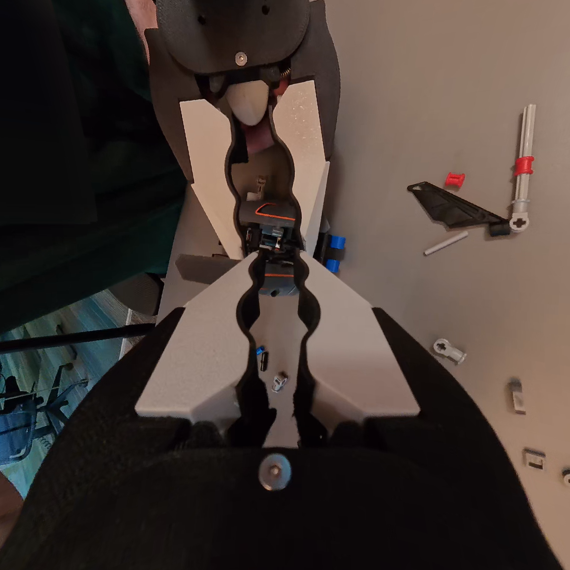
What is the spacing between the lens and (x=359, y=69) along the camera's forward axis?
0.646ft

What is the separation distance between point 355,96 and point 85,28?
0.694 ft

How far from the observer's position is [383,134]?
18.7cm

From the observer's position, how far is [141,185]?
0.937 ft

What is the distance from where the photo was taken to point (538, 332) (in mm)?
143

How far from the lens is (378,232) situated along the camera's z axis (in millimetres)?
190

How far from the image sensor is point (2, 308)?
9.76 inches

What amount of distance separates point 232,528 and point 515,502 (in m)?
0.049

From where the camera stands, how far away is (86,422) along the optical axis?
2.37 inches

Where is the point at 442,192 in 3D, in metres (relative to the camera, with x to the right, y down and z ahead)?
(0.093, -0.055, 0.165)

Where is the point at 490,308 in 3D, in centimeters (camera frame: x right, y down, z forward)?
(11.1, 1.3, 15.4)

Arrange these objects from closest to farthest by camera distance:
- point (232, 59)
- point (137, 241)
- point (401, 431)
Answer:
point (401, 431), point (232, 59), point (137, 241)

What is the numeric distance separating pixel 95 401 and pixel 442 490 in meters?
0.073

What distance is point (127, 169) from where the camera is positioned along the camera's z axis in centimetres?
26.4

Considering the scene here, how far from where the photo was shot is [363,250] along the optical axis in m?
0.196

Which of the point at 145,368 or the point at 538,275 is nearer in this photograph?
the point at 145,368

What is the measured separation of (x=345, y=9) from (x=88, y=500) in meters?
0.297

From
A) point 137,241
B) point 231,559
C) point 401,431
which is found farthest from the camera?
point 137,241

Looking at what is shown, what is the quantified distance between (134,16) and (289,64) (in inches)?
4.27

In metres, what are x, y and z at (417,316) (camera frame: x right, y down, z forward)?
(0.082, 0.019, 0.176)

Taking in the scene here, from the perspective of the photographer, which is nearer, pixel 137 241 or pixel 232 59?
pixel 232 59

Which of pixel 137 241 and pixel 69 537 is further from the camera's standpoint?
pixel 137 241

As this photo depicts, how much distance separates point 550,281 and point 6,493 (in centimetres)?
40.0
